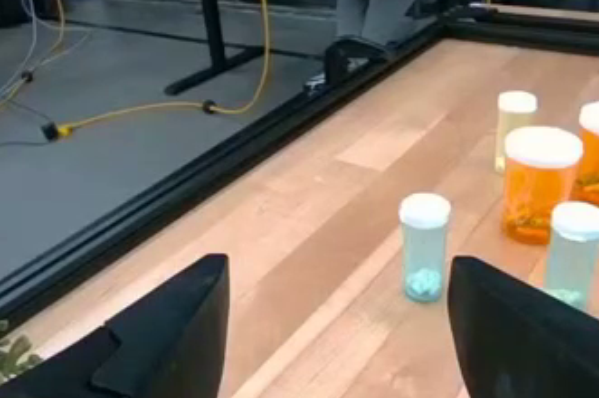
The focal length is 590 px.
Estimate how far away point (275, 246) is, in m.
0.40
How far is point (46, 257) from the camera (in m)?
0.38
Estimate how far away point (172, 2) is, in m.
4.74
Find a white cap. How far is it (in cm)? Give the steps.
Location: (545, 149)
Edges: (505, 148), (581, 148)
Span in the image = 581 - 505 = 76 px
True span ≈ 4.3 cm
Distance from the camera = focal length · true span / span in the image = 590 · 4.3 / 76 = 33.4 cm
